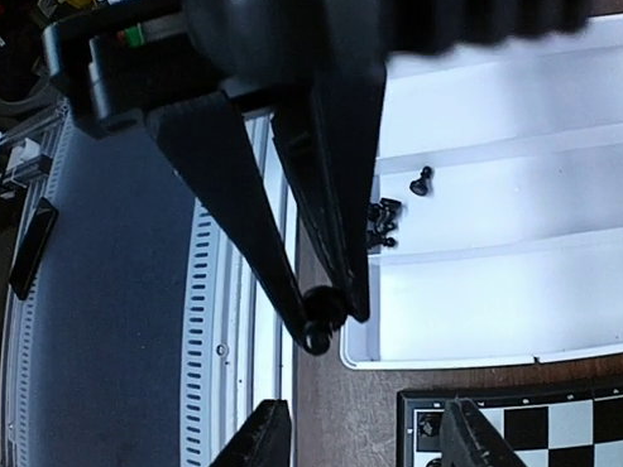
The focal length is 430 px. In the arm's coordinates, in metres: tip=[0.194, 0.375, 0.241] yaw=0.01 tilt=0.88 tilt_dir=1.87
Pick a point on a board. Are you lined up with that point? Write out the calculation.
Board: at (603, 439)
Spot straight below the gripper: (467, 385)
Gap right in the image ≈ 0.097 m
Gap up in the image ≈ -0.050 m
Image right, in the arm's axes = (cos(yaw), sin(yaw)) = (cos(0.01), sin(0.01)) = (1.000, 0.010)
Image up, in the arm's axes = (-sin(yaw), cos(yaw)) = (-0.010, 1.000)
Move = gap right × image right + gap up × image up = 0.097 × (1.000, 0.010) + (-0.050) × (-0.010, 1.000) = (0.098, -0.049) m
New position = tip + move = (0.194, 0.375) + (0.098, -0.049) = (0.292, 0.326) m
Distance to move = √(0.098² + (-0.049)²) = 0.110 m
Lined up (within 0.02 m)? 0.110 ≥ 0.02, so no
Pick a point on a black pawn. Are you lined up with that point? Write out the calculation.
Black pawn: at (421, 184)
Spot straight below the gripper: (467, 385)
Gap right in the image ≈ -0.023 m
Gap up in the image ≈ 0.161 m
Image right, in the arm's axes = (cos(yaw), sin(yaw)) = (cos(0.01), sin(0.01)) = (1.000, 0.010)
Image up, in the arm's axes = (-sin(yaw), cos(yaw)) = (-0.010, 1.000)
Move = gap right × image right + gap up × image up = -0.023 × (1.000, 0.010) + 0.161 × (-0.010, 1.000) = (-0.025, 0.161) m
New position = tip + move = (0.194, 0.375) + (-0.025, 0.161) = (0.169, 0.536) m
Distance to move = √((-0.025)² + 0.161²) = 0.163 m
Lined up (within 0.02 m)? 0.163 ≥ 0.02, so no
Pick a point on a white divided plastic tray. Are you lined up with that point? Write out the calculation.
White divided plastic tray: at (559, 244)
Spot straight below the gripper: (467, 385)
Gap right in the image ≈ 0.078 m
Gap up in the image ≈ 0.097 m
Image right, in the arm's axes = (cos(yaw), sin(yaw)) = (cos(0.01), sin(0.01)) = (1.000, 0.010)
Image up, in the arm's axes = (-sin(yaw), cos(yaw)) = (-0.010, 1.000)
Move = gap right × image right + gap up × image up = 0.078 × (1.000, 0.010) + 0.097 × (-0.010, 1.000) = (0.077, 0.098) m
New position = tip + move = (0.194, 0.375) + (0.077, 0.098) = (0.271, 0.473) m
Distance to move = √(0.077² + 0.098²) = 0.125 m
Lined up (within 0.02 m)? 0.125 ≥ 0.02, so no
